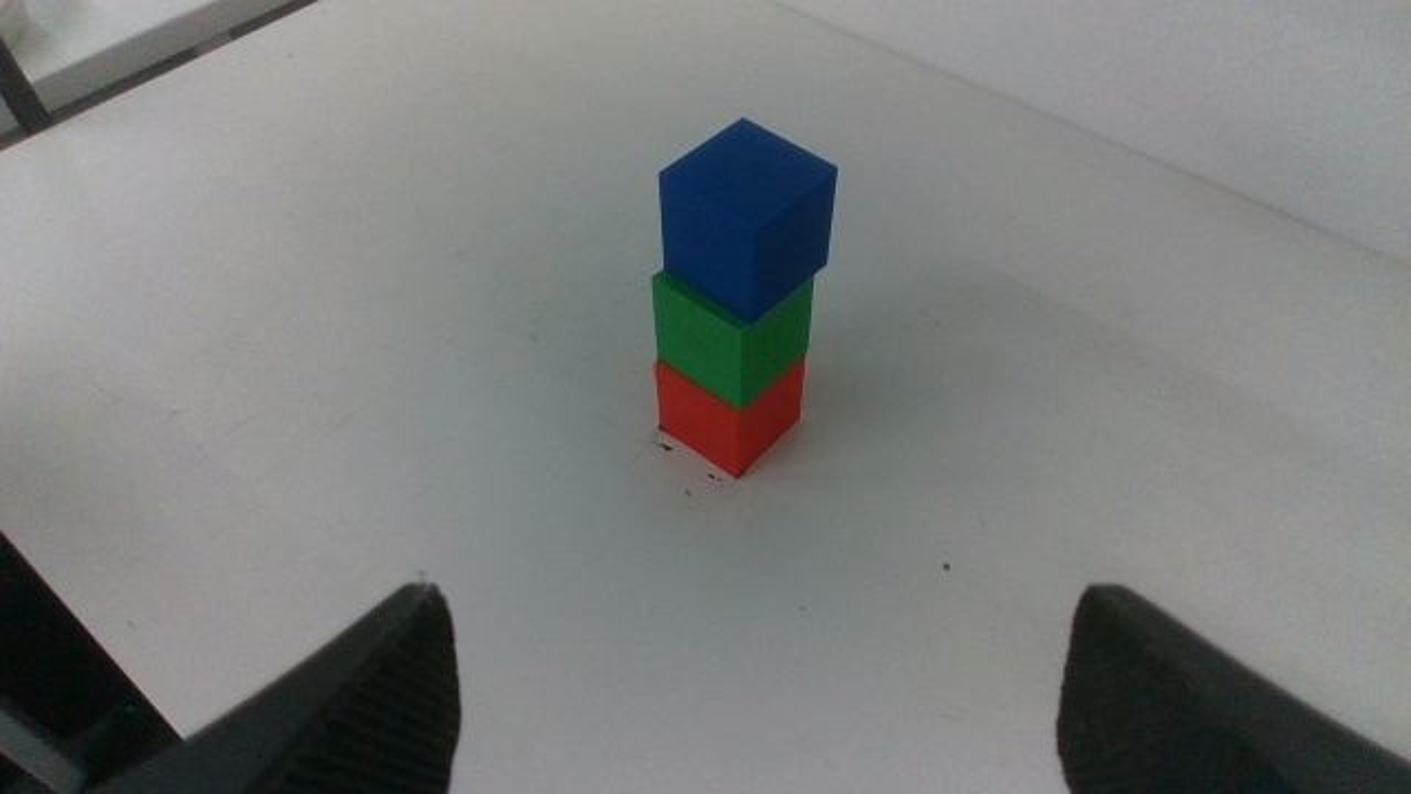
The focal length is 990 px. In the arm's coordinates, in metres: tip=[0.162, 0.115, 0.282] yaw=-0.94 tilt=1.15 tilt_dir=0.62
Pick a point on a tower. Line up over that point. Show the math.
Tower: at (739, 290)
Going straight down, the gripper lands: below the picture
Error right in the picture ≈ 0.010 m
Error up in the picture ≈ 0.243 m
Picture right, in the arm's axes = (cos(yaw), sin(yaw)) = (cos(-0.94), sin(-0.94)) = (0.590, -0.808)
Picture up, in the arm's axes = (-sin(yaw), cos(yaw)) = (0.808, 0.590)
Move = error right × picture right + error up × picture up = 0.010 × (0.590, -0.808) + 0.243 × (0.808, 0.590) = (0.202, 0.135) m
New position = tip + move = (0.162, 0.115) + (0.202, 0.135) = (0.364, 0.250) m
Length of the move = √(0.202² + 0.135²) = 0.243 m
Lined up already (within 0.02 m)? 0.243 ≥ 0.02, so no
